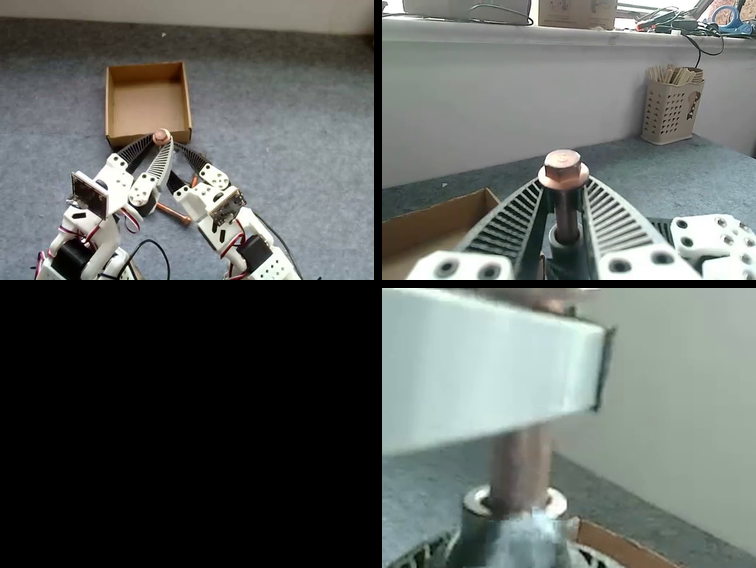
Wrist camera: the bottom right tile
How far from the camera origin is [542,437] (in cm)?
10.5

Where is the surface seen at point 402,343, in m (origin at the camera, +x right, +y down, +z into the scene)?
(-0.017, -0.009, 0.066)

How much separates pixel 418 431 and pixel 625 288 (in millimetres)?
498

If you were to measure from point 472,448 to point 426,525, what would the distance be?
15.3cm

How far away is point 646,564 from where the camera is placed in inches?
15.22

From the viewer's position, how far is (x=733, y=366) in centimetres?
50.0

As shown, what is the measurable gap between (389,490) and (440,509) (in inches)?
1.72

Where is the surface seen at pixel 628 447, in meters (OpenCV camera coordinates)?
(0.052, 0.017, 0.572)

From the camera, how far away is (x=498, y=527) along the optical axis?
10.5cm

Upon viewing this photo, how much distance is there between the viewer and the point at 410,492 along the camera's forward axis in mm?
494

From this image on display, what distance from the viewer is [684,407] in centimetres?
53.2

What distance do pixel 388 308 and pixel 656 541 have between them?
17.99 inches

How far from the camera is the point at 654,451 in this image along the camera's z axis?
21.86 inches

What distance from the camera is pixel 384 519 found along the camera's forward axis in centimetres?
44.8

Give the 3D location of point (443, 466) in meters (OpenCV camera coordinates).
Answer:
(-0.107, 0.033, 0.550)

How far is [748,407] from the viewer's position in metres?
0.498

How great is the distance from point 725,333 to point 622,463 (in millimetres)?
148
